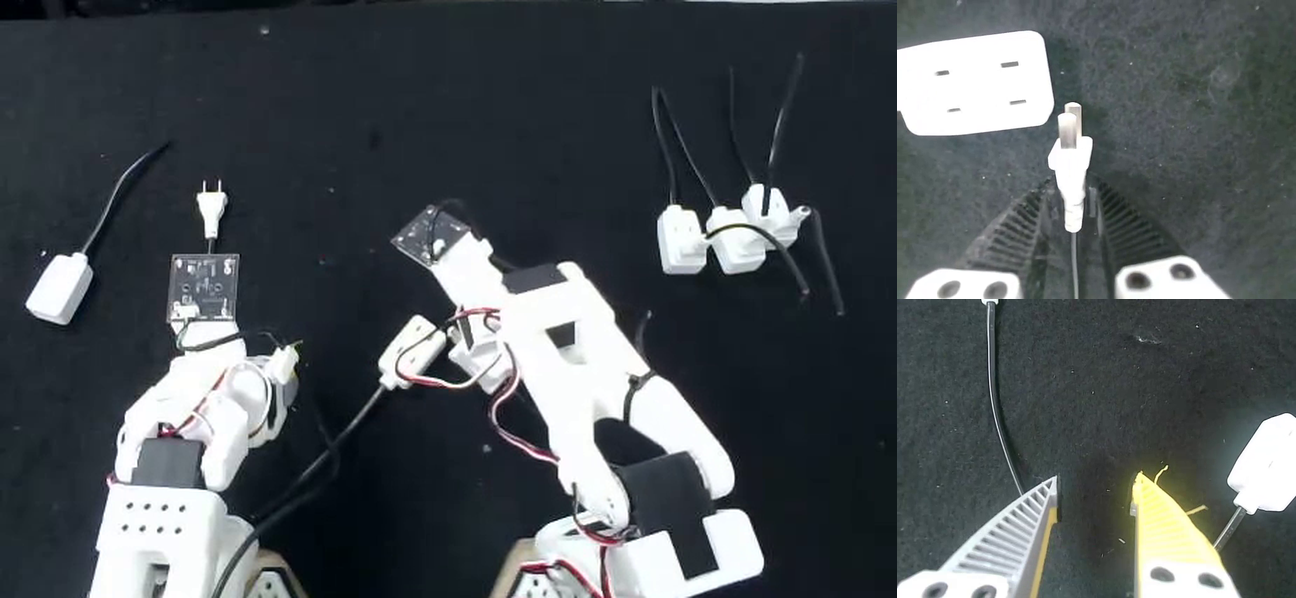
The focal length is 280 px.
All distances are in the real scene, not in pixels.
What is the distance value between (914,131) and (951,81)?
0.077 feet

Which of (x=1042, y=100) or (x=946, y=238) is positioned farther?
(x=946, y=238)

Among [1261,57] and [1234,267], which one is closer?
[1261,57]

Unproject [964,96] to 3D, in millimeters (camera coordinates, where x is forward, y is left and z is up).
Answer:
(93, 42, 16)

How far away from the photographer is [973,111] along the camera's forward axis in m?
0.095

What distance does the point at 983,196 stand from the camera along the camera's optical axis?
128 mm

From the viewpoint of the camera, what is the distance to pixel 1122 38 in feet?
0.343

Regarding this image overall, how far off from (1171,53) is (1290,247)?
0.381ft

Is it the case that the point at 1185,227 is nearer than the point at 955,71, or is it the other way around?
the point at 955,71

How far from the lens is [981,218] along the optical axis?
13.2 centimetres

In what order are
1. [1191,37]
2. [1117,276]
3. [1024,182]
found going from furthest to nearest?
[1024,182], [1191,37], [1117,276]

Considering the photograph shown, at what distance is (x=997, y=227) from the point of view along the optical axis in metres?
0.094

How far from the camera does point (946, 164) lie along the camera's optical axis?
0.401 feet

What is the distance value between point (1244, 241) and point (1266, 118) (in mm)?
63

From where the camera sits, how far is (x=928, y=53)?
89 mm

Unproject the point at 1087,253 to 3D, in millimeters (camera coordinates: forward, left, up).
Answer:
(141, 3, -54)

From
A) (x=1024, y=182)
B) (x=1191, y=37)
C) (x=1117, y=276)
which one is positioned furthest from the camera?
(x=1024, y=182)

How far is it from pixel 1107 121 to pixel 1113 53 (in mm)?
27

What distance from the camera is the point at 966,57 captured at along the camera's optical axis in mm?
89

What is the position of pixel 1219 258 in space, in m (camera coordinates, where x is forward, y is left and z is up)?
(0.143, -0.064, -0.057)

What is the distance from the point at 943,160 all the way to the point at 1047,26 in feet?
0.234

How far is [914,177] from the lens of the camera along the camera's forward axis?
4.88 inches

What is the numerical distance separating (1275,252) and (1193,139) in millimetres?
80
